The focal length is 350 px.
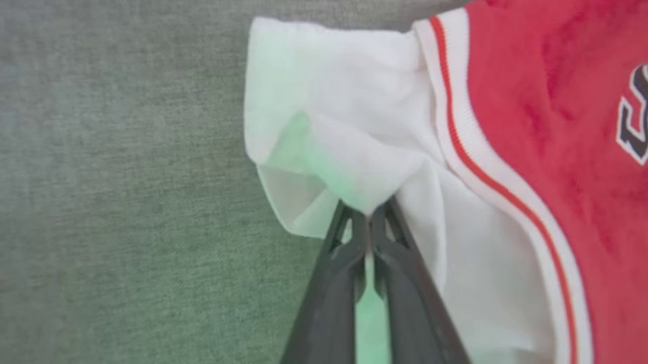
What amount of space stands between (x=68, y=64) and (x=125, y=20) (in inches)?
0.88

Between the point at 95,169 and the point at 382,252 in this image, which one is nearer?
the point at 382,252

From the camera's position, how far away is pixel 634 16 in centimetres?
12.2

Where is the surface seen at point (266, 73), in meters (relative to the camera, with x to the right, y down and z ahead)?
(-0.018, -0.035, 0.111)

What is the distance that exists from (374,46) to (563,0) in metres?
0.082

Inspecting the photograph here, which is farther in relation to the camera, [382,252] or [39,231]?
[39,231]

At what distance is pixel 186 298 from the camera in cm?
12.3

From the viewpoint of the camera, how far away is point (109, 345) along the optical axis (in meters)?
0.122

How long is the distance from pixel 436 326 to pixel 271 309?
0.077m

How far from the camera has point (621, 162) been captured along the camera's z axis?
129 mm

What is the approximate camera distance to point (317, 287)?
70 mm

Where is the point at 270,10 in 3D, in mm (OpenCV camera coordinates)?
(-19, -61, 121)

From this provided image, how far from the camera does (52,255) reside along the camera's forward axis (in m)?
0.118

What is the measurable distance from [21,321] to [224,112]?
3.50 inches

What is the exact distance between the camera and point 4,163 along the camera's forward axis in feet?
0.379

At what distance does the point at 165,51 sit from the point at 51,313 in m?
0.090

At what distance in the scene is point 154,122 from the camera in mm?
118

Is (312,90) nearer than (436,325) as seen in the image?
No

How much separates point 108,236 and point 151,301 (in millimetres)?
25

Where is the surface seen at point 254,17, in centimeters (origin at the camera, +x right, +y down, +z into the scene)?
(-2.4, -5.8, 12.0)

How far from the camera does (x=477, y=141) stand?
0.366 ft
